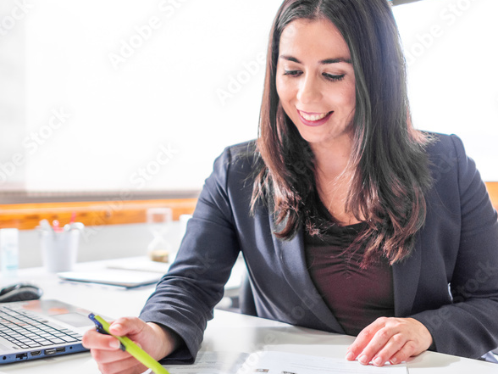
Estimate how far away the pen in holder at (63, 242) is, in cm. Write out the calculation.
Endpoints: (53, 222), (53, 272)
Real size: about 16.0 cm
Apparent size = 272 - 222 = 50 px
Focal length: about 580 px
Distance from the camera = focal length * real size / apparent size = 580 * 16.0 / 50 = 185.6 cm
